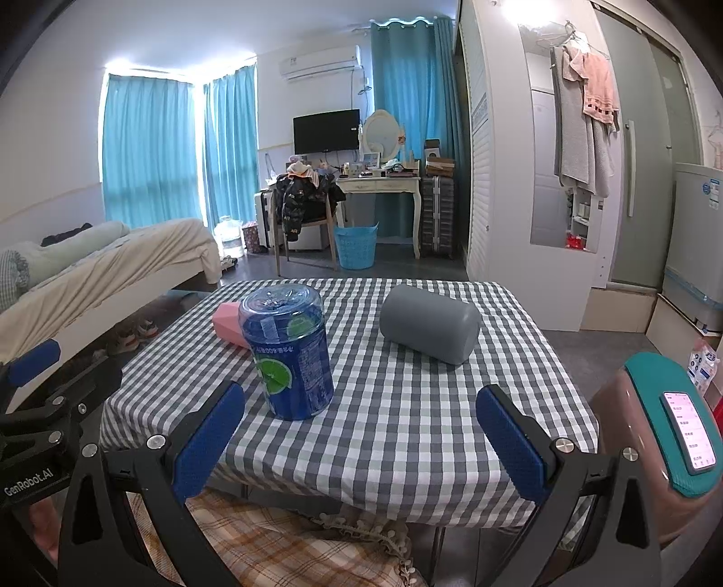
pixel (230, 281) z distance from camera:
2144mm
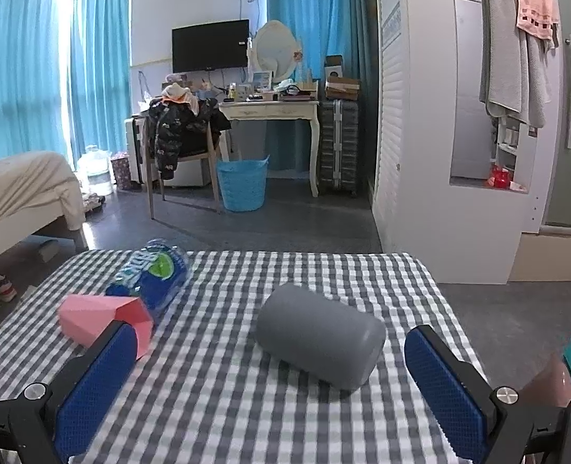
pixel (359, 91) z distance from camera:
2136mm
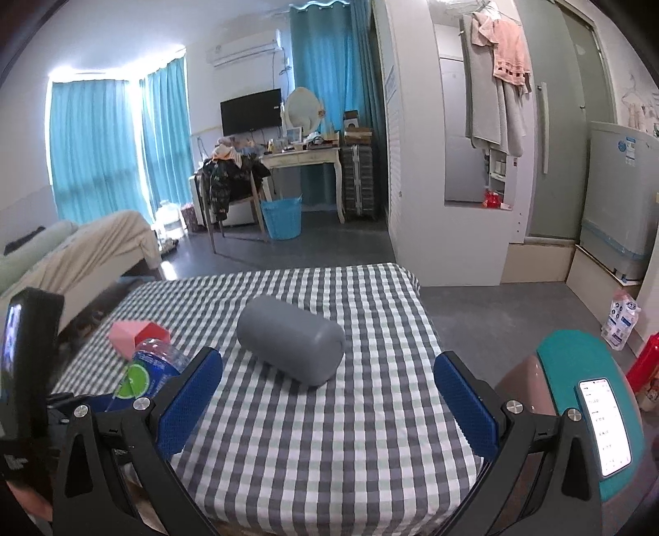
pixel (267, 385) z distance from camera:
253mm
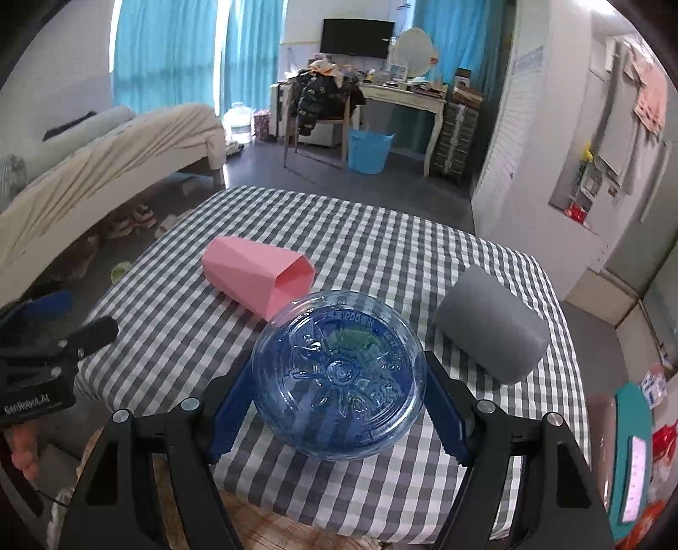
pixel (495, 258) z distance from camera:
344mm
